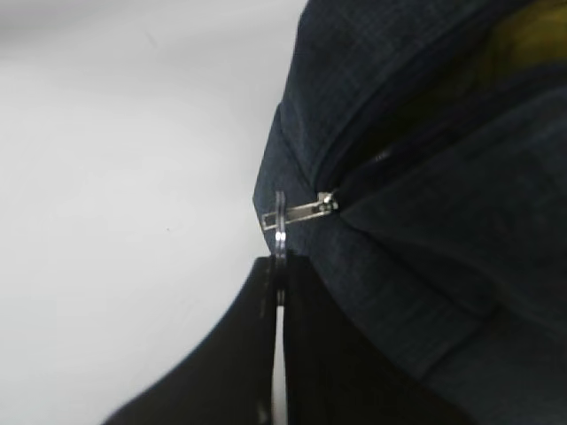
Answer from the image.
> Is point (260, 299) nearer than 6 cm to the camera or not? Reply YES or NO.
NO
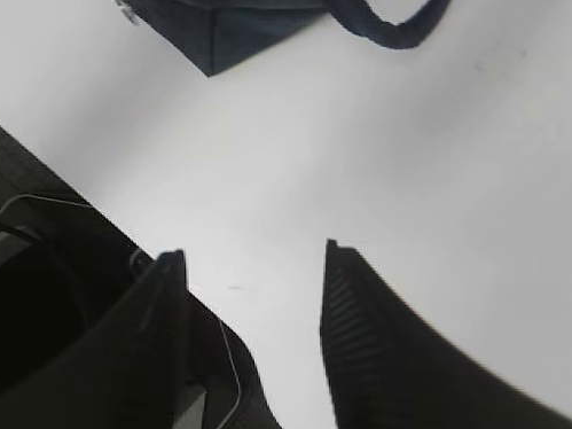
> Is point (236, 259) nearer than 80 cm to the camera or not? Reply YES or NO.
YES
